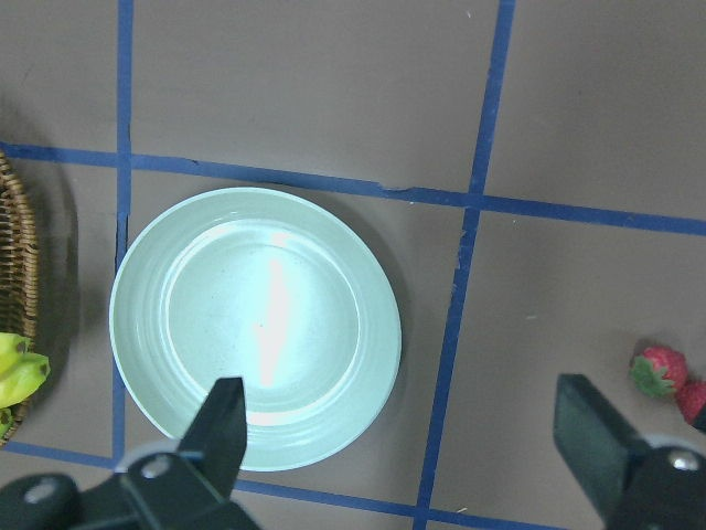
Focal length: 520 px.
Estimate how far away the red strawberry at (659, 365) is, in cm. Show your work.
Real size ≈ 3.1 cm
Opposite edges: (659, 347), (659, 395)
Apparent size = 395 − 347 = 48 px
Depth = focal length × real size ÷ apparent size = 520 × 3.1 ÷ 48 = 33.6 cm
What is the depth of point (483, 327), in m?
0.356
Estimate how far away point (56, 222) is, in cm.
36.6
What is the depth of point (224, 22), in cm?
32.8
